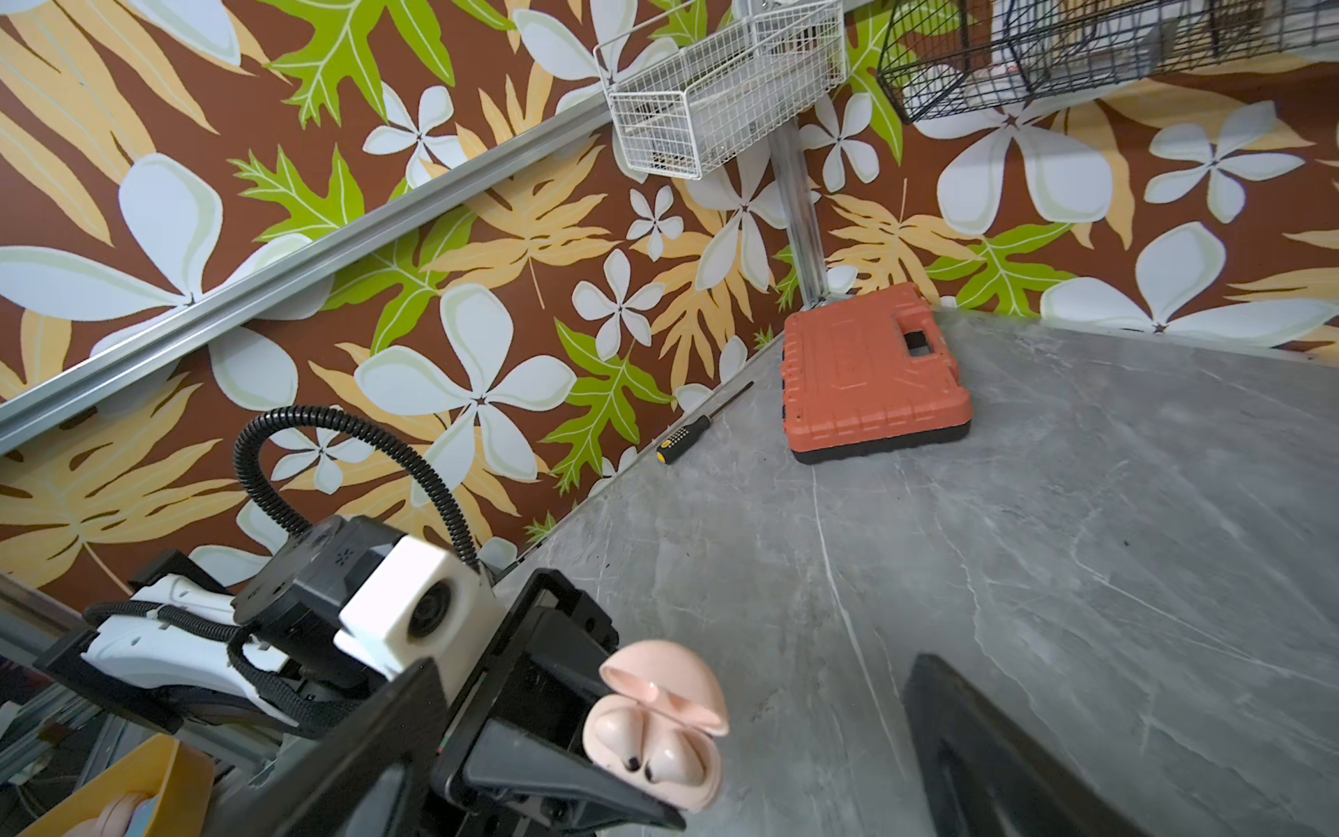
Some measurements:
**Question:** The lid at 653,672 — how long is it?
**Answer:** Around 4.1 centimetres.

